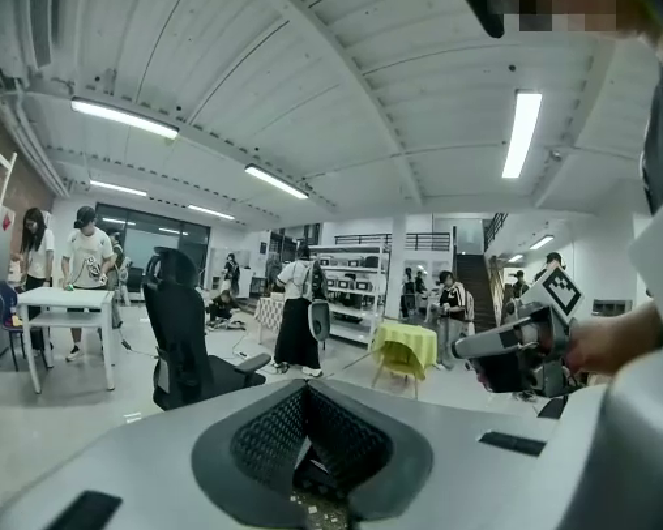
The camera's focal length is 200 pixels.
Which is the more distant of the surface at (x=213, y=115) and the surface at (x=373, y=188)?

Of the surface at (x=213, y=115) and the surface at (x=373, y=188), the one sitting further away is the surface at (x=373, y=188).

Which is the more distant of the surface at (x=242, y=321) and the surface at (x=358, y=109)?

Of the surface at (x=242, y=321) and the surface at (x=358, y=109), the one sitting further away is the surface at (x=242, y=321).

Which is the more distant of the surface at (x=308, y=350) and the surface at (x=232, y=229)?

Of the surface at (x=308, y=350) and the surface at (x=232, y=229), the one sitting further away is the surface at (x=232, y=229).

